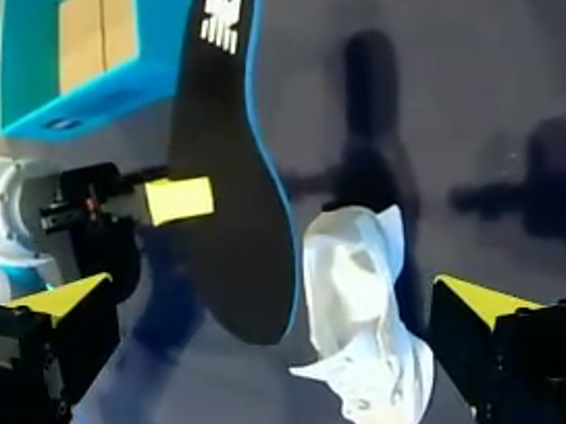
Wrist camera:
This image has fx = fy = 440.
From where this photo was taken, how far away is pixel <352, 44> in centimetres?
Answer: Roughly 47.6 cm.
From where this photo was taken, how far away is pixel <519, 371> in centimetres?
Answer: Roughly 7.0 cm.
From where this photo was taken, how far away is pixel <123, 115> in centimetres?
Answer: Roughly 65.3 cm.
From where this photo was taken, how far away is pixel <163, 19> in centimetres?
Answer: Roughly 49.1 cm.
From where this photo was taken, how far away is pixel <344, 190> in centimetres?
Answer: Roughly 50.0 cm.
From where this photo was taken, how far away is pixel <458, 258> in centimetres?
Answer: Roughly 44.7 cm.
